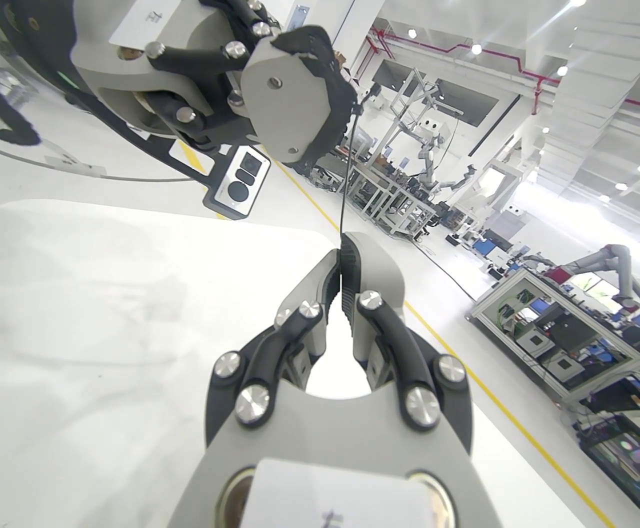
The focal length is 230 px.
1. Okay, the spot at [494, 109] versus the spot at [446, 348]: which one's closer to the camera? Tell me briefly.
The spot at [446, 348] is the nearer one.
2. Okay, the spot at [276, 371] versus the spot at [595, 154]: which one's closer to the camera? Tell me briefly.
The spot at [276, 371] is the nearer one.
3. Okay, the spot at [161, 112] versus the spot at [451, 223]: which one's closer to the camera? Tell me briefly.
The spot at [161, 112] is the nearer one.
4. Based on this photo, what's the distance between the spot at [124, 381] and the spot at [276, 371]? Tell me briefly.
My estimate is 0.24m.
